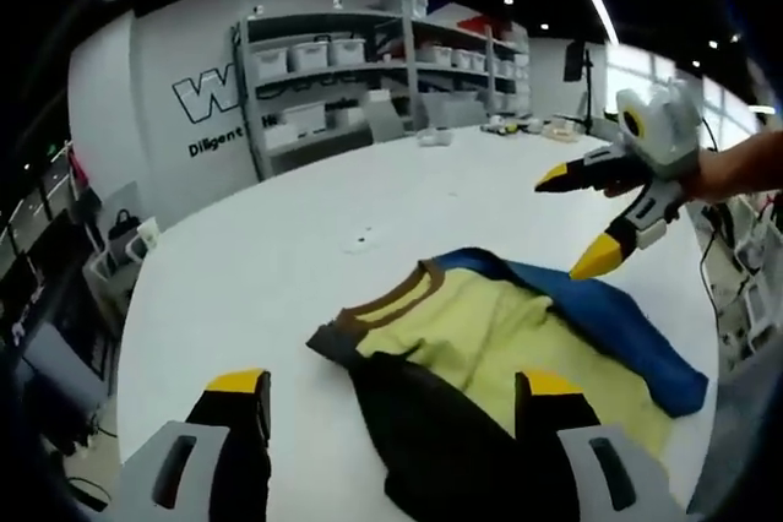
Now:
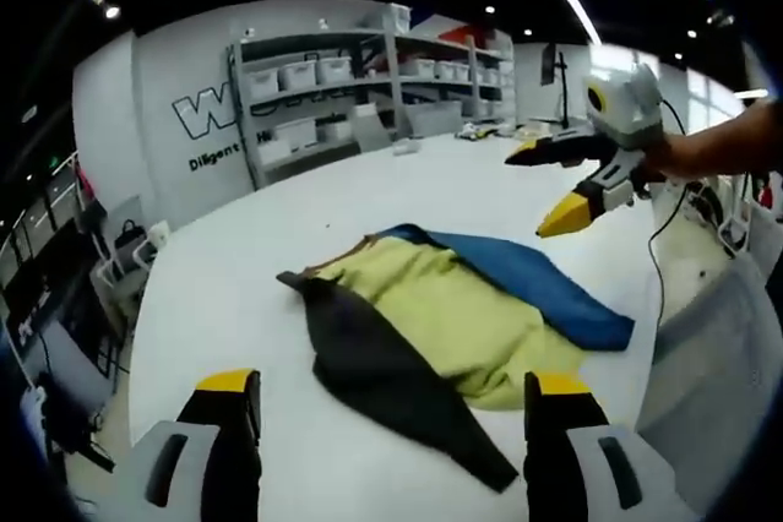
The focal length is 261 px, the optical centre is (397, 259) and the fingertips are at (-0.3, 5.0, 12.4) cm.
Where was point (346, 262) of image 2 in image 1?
[416, 319]
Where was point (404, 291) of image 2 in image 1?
[501, 362]
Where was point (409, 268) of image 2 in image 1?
[495, 321]
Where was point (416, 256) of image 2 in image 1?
[499, 301]
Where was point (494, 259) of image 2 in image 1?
[590, 308]
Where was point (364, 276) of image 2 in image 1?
[452, 348]
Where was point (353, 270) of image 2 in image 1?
[435, 339]
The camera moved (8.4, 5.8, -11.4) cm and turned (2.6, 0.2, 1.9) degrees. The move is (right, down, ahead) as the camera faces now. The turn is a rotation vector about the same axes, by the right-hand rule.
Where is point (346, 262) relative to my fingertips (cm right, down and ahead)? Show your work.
Match in image 1: (416, 319)
Lens distortion: small
Corrected for the turn = (416, 319) rotated by (-2.6, -0.2, -1.9) degrees = (417, 331)
Parallax in x = 417 - 346 = 71 px
Pixels from centre = 417 - 397 = 20 px
Depth = (focal length · move right - pixels from centre · move ahead) / parallax = (261 · 8.4 - 20 · (-11.4)) / 71 = (2192.4 - (-228)) / 71 = 2420.4 / 71 = 34.1 cm
Right of the camera = (x - centre x) · depth / focal length = (346 - 397) · 34.1 / 261 = -6.7 cm
Down from the camera = (y - centre y) · depth / focal length = (262 - 259) · 34.1 / 261 = 0.4 cm
From the fingertips = (right, down, depth) - fingertips = (-6.7, 0.4, 34.1) - (-0.3, 5.0, 12.4) = (-6.4, -4.6, 21.7) cm
Between the fingers? no
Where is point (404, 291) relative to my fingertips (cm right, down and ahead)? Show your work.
Match in image 1: (501, 362)
Lens distortion: too large to triangulate
Depth ≈ 31.5 cm
Right of the camera ≈ 1.0 cm
Down from the camera ≈ 3.8 cm
From the fingertips = (right, down, depth) - fingertips = (1.0, 3.8, 31.5) - (-0.3, 5.0, 12.4) = (1.3, -1.2, 19.1) cm
Between the fingers? no
